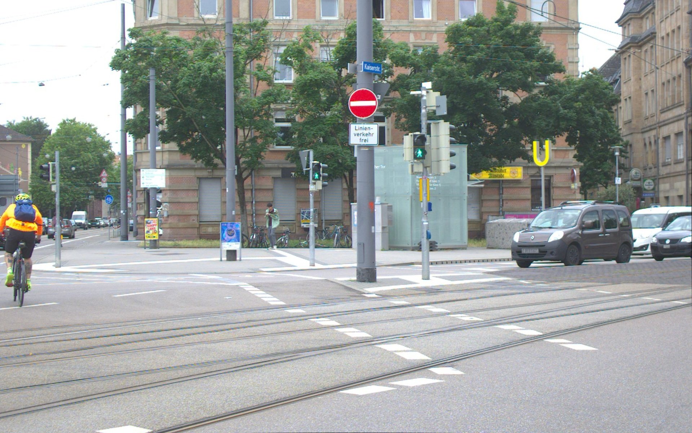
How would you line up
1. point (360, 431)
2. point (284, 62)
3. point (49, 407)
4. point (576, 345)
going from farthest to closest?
point (284, 62) > point (576, 345) > point (49, 407) > point (360, 431)

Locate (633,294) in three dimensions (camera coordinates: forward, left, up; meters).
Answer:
(21.81, -5.12, -1.44)

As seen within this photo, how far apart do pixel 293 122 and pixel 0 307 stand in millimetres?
49503

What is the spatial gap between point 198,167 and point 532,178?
18.5 m

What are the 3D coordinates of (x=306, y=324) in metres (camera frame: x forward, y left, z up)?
(15.84, 0.48, -1.44)

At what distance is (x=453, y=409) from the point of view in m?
8.96

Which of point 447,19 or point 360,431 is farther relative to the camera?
point 447,19

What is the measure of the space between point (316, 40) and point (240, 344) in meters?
44.7

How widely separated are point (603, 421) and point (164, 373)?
418cm

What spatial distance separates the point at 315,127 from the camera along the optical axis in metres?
61.0

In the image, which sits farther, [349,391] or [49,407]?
[349,391]

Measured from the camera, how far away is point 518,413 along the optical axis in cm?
899

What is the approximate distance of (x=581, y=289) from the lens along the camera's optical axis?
23200 mm

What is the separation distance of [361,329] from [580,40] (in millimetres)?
56832

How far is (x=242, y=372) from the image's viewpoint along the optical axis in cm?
1125

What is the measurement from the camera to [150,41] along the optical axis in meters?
56.3

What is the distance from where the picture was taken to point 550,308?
18.5m

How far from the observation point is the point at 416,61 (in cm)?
5942

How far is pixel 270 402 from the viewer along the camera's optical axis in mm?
9251

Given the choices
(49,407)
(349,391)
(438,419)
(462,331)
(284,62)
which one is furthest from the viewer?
(284,62)

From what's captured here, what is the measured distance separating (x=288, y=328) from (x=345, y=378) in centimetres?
467

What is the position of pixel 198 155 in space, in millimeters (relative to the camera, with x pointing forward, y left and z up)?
(66520, 7833, 3037)

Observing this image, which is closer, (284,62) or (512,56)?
(512,56)
